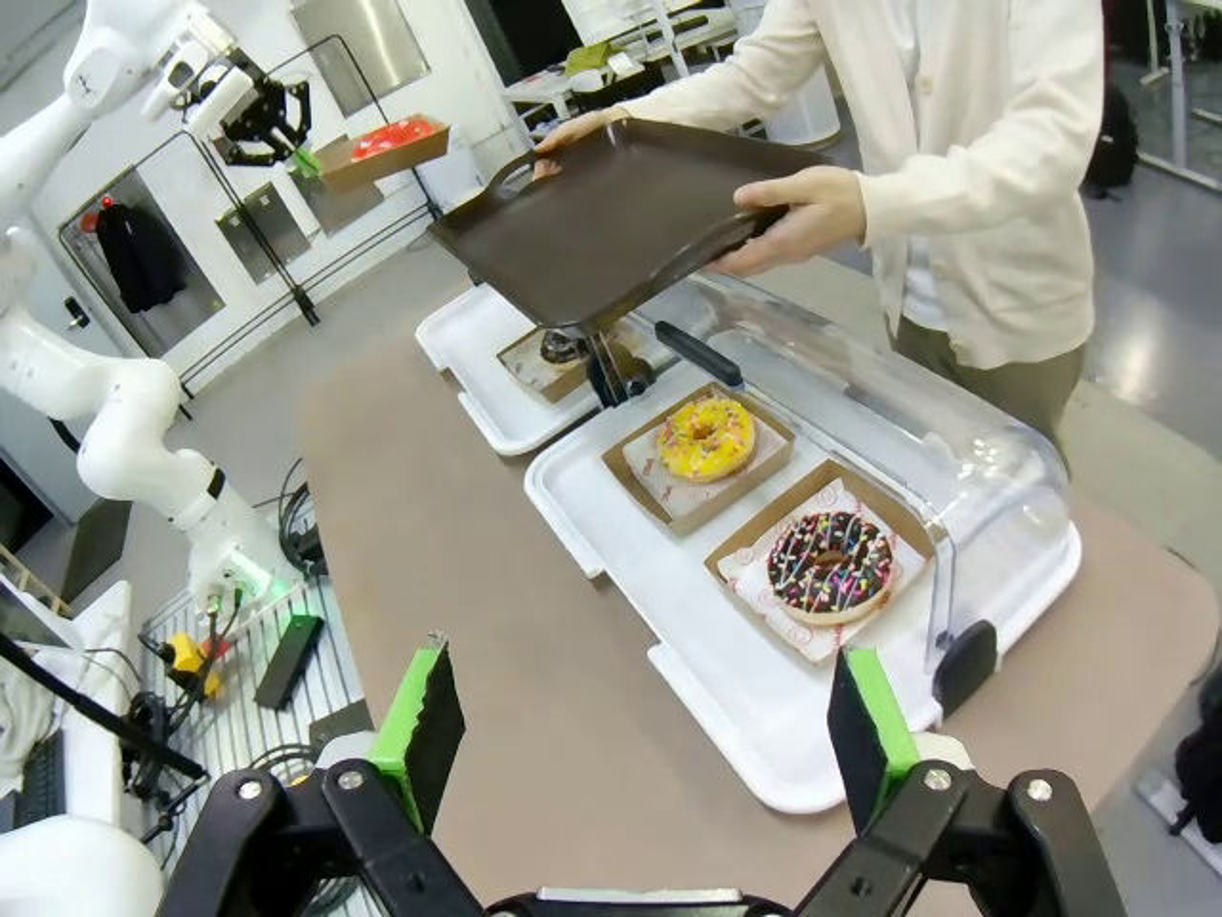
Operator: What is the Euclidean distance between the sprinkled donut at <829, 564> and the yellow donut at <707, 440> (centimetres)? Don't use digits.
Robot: Nineteen centimetres.
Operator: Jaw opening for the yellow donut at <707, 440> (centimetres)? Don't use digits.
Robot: Nine centimetres.
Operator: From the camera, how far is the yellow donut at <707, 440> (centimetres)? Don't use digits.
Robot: Sixty-three centimetres.
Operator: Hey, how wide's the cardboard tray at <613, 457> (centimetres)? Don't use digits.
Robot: Fifteen centimetres.
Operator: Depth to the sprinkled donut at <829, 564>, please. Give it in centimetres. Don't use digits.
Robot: Forty-nine centimetres.
